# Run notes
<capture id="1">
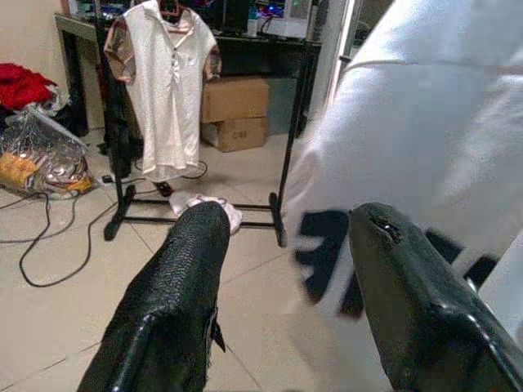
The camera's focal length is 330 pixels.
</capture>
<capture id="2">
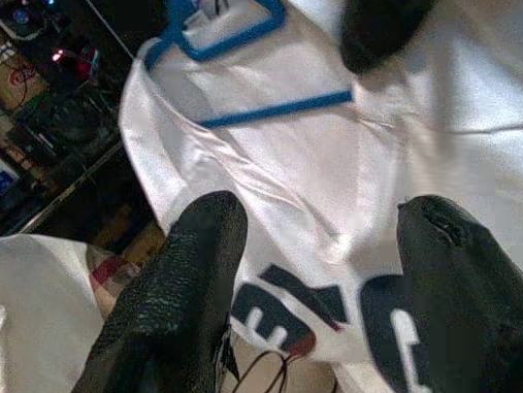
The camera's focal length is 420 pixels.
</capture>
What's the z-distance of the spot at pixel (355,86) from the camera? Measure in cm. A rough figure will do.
22

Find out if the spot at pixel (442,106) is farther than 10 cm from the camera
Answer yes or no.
yes

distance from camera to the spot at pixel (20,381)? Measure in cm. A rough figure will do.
35

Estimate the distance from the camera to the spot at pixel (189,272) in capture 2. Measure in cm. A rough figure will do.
7

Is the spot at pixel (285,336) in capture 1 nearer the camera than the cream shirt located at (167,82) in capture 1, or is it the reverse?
spot at pixel (285,336) in capture 1

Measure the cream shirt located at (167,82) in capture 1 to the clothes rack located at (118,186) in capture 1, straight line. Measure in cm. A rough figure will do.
51

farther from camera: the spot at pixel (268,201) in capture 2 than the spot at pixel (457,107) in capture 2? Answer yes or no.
yes

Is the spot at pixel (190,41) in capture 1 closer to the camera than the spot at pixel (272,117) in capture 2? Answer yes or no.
no

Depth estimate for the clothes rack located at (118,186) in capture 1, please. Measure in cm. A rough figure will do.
141

